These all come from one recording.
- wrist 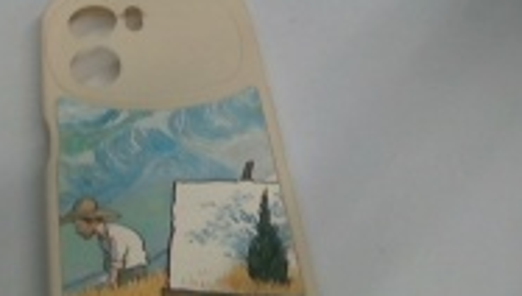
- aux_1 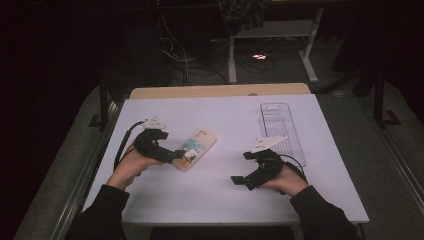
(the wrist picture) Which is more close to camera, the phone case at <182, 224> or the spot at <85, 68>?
the phone case at <182, 224>
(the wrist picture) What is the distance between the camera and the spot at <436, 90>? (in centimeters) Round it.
about 26cm
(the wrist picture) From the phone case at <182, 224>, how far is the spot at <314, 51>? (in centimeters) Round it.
about 10cm
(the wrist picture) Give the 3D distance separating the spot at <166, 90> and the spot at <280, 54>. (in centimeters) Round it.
about 6cm
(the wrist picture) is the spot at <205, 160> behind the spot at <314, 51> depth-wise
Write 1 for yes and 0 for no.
0
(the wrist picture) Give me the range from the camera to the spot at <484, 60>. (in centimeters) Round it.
about 27cm
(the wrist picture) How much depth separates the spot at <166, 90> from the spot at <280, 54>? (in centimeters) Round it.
about 3cm
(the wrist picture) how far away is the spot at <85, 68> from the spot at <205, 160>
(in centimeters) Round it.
about 6cm
